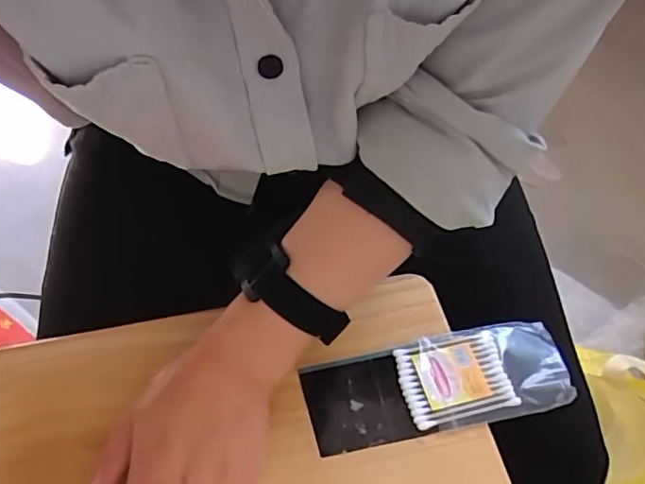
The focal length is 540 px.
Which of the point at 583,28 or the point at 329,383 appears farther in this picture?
the point at 329,383

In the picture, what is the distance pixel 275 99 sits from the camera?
278mm

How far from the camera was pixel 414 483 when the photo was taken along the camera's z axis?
0.339 meters

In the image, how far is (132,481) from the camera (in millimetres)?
301

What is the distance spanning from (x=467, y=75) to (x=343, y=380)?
8.33 inches

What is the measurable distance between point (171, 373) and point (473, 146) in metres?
0.224

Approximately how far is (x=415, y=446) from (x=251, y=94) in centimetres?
23.9

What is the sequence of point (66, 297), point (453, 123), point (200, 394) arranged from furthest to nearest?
point (66, 297) → point (200, 394) → point (453, 123)

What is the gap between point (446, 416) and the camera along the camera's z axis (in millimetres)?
359

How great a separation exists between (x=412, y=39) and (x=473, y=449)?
0.839 ft

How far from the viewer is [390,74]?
0.253 metres

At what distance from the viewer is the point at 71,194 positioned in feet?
1.516

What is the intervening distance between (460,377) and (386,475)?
8.2cm

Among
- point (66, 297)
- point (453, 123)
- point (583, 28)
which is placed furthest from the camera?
point (66, 297)

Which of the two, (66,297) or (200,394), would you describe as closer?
(200,394)

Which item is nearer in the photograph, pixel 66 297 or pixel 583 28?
pixel 583 28

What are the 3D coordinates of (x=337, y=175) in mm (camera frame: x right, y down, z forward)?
(8, -38, 311)

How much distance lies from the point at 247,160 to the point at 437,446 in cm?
21.7

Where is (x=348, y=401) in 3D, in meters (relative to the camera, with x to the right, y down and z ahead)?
(0.017, 0.106, 0.363)

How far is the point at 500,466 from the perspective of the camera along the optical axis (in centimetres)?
34.8

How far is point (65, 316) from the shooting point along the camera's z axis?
1.489 ft

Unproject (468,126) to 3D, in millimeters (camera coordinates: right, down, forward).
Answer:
(75, -60, 283)

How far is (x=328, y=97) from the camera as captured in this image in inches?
10.96
